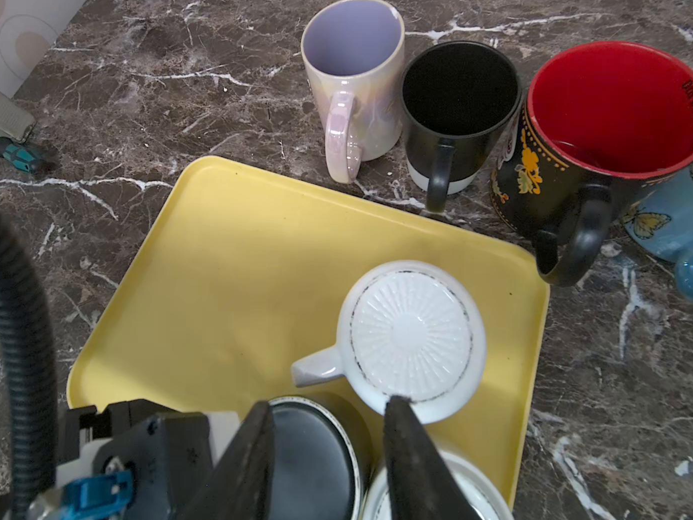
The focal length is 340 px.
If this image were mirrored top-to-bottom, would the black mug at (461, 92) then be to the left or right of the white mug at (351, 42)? right
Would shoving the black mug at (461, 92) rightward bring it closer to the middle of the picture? no
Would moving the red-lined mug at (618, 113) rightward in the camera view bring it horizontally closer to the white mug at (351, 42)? no
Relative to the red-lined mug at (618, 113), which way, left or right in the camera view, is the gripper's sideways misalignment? left
